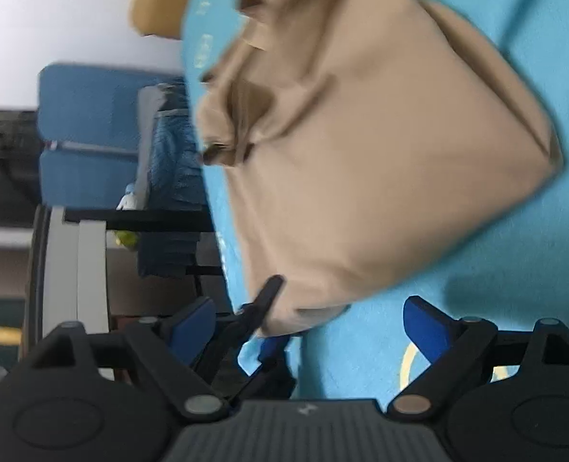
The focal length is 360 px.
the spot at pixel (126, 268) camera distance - 66.3 inches
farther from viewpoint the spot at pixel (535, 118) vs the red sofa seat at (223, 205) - not in the image
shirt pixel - (374, 135)
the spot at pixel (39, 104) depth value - 44.9 inches
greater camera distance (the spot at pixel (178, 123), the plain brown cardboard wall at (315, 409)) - not in view
